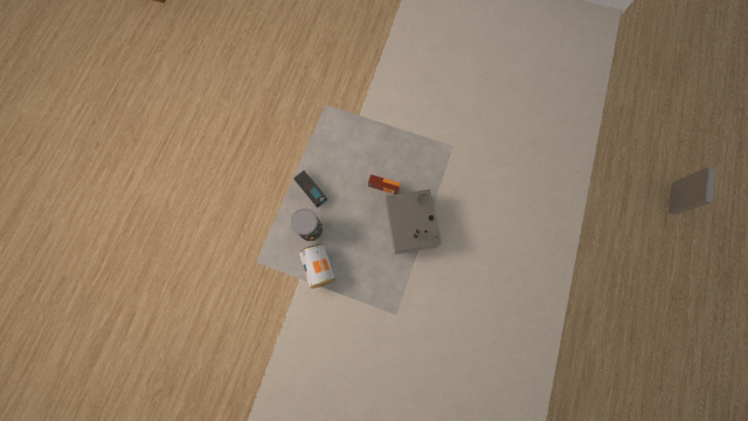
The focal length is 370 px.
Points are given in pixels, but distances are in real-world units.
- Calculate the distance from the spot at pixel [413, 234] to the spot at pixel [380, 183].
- 191 millimetres.
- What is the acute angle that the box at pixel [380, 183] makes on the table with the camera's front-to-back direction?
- 70 deg.
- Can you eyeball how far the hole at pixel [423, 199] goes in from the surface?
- 11 millimetres.
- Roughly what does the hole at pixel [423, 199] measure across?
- 37 millimetres.
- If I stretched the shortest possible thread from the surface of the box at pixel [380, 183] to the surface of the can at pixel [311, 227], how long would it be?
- 183 millimetres.
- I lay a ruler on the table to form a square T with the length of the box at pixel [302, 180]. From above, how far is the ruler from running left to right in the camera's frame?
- 37 deg.
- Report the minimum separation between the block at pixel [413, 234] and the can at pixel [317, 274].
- 186 millimetres.
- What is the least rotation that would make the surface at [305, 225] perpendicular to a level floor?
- 89 deg.
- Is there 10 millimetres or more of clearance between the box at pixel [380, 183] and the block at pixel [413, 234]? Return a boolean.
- True
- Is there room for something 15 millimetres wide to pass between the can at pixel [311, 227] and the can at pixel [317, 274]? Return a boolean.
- True
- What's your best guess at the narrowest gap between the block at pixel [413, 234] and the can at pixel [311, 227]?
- 199 millimetres.
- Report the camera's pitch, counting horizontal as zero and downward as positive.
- 75 deg.
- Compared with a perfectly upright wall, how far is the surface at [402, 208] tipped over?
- 90 deg.
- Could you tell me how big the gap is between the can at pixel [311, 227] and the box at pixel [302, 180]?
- 32 millimetres.
